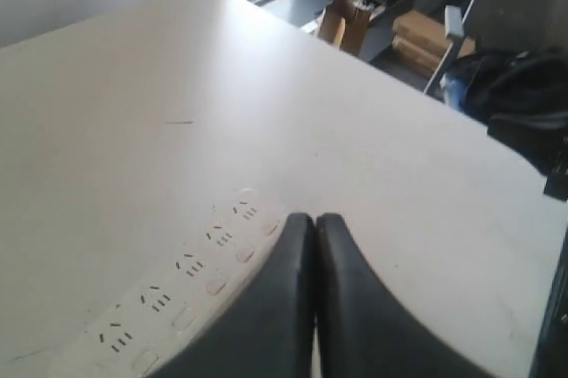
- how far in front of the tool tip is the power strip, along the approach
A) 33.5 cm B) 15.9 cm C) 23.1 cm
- C) 23.1 cm
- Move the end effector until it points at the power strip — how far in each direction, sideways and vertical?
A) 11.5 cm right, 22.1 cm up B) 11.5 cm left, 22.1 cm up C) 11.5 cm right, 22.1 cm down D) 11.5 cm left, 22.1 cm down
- D) 11.5 cm left, 22.1 cm down
